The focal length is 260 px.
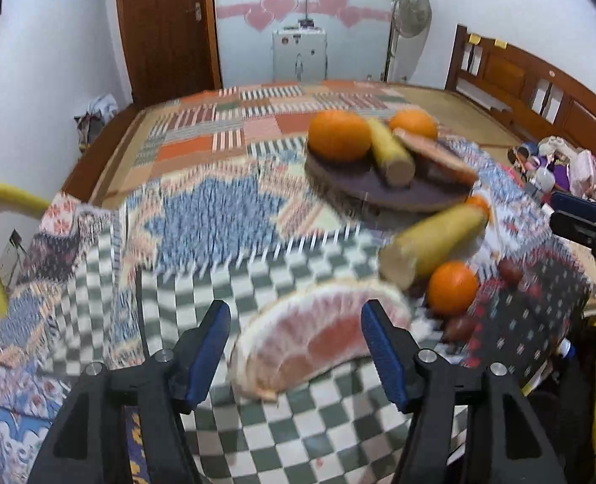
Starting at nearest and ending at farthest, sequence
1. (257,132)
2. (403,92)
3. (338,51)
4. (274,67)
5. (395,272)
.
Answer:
(395,272)
(257,132)
(403,92)
(274,67)
(338,51)

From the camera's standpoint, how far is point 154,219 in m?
0.229

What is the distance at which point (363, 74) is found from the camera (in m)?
1.878

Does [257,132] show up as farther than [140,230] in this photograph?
Yes

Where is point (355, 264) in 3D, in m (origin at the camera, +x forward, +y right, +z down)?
(0.195, 0.044, 0.018)

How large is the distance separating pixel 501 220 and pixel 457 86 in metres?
1.683

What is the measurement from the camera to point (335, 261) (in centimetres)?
19.8

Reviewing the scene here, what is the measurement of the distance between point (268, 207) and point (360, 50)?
87.72 inches

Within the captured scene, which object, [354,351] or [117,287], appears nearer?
[354,351]

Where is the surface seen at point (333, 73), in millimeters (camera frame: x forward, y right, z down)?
(1840, 300, -1423)

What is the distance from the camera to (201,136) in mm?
741

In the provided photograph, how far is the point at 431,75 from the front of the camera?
146.2 centimetres

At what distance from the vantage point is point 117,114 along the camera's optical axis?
73.6 centimetres

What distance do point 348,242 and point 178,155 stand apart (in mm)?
652

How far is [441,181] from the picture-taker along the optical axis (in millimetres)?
250

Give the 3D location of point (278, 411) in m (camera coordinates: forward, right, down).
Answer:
(0.125, -0.011, 0.098)

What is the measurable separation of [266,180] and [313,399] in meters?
0.216

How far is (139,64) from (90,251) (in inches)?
104.97

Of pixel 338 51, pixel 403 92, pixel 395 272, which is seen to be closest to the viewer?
pixel 395 272

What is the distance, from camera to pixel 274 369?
0.130 metres

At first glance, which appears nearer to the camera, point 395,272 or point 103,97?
point 395,272

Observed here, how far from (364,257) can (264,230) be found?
87 millimetres

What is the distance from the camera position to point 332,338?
141mm
